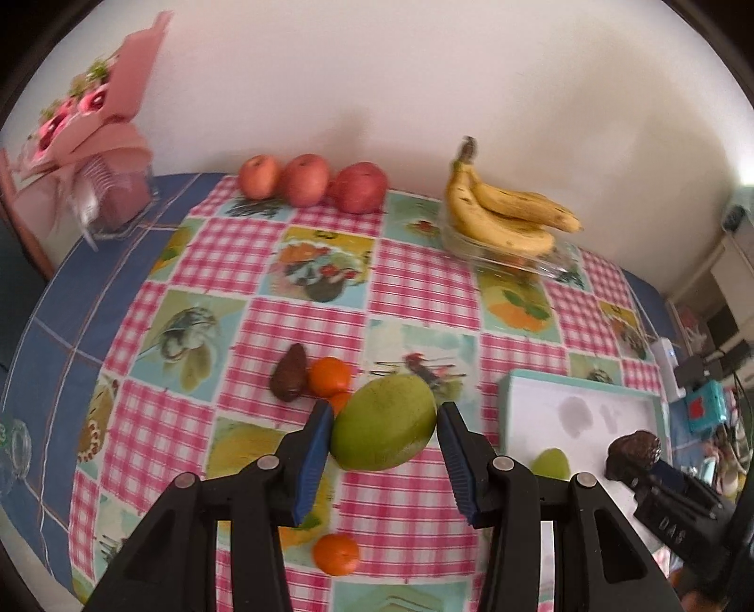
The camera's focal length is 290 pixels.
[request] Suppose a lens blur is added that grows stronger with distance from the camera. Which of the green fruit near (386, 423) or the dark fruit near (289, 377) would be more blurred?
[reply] the dark fruit
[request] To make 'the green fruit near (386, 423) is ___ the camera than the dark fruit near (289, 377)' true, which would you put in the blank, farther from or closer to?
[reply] closer to
